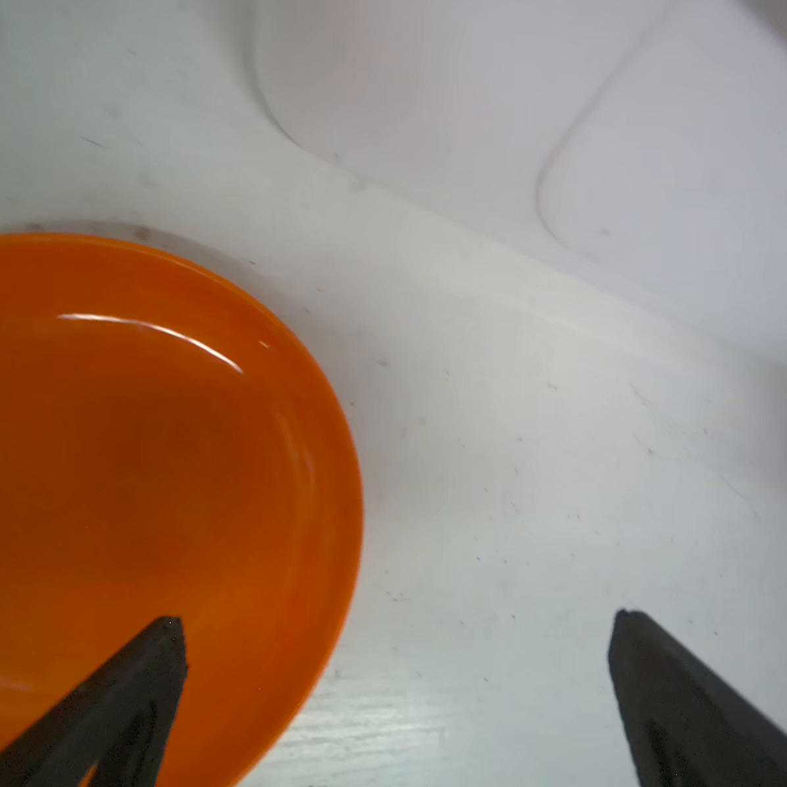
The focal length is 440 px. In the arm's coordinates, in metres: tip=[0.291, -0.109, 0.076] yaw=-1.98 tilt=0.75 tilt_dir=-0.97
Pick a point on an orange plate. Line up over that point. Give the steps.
Orange plate: pixel (54, 476)
Spot straight below the gripper: (325, 573)
Error right in the picture ≈ -0.078 m
Error up in the picture ≈ 0.031 m
Picture right, in the arm's axes = (cos(yaw), sin(yaw)) = (cos(-1.98), sin(-1.98)) = (-0.398, -0.917)
Picture up, in the arm's axes = (-sin(yaw), cos(yaw)) = (0.917, -0.398)
Move = error right × picture right + error up × picture up = -0.078 × (-0.398, -0.917) + 0.031 × (0.917, -0.398) = (0.059, 0.059) m
Goal = tip + move = (0.291, -0.109) + (0.059, 0.059) = (0.350, -0.050) m
Length of the move = √(0.059² + 0.059²) = 0.083 m
Already lined up (within 0.02 m)? 0.083 ≥ 0.02, so no
